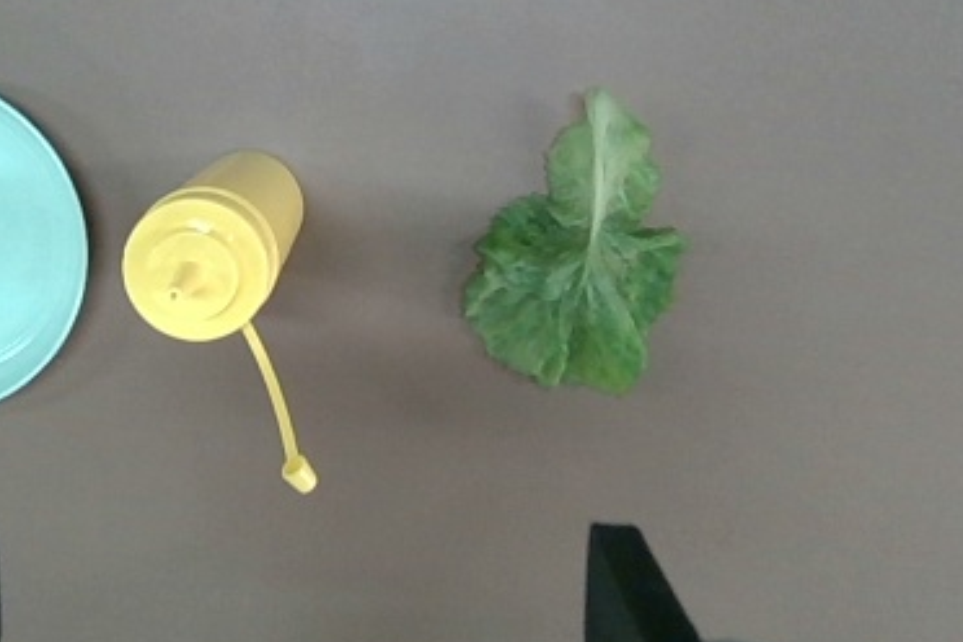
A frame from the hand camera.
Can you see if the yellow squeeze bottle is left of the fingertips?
Yes
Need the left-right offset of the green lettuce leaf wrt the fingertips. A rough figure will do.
Right by 5 inches
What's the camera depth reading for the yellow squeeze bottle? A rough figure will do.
16 inches
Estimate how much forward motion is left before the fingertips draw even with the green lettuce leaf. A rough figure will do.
16 inches
